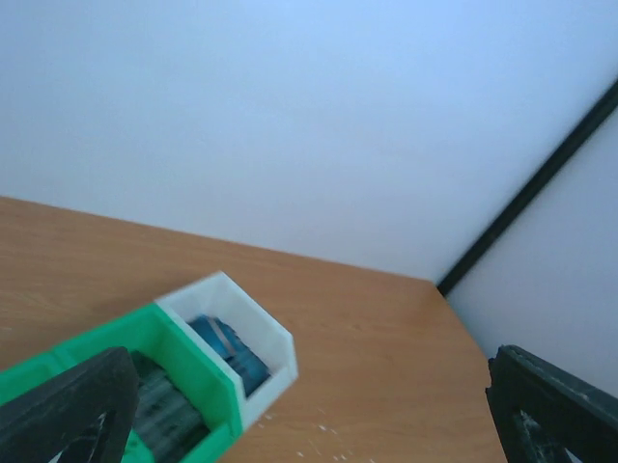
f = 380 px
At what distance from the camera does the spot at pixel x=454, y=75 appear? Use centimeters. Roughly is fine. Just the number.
67
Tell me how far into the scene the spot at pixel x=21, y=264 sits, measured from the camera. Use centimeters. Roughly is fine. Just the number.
51
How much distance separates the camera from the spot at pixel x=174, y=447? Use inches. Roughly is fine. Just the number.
16
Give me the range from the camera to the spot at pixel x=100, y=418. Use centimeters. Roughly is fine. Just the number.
8
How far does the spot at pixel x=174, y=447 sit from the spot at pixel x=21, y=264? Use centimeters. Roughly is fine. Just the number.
32
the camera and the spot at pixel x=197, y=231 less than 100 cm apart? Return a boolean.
true
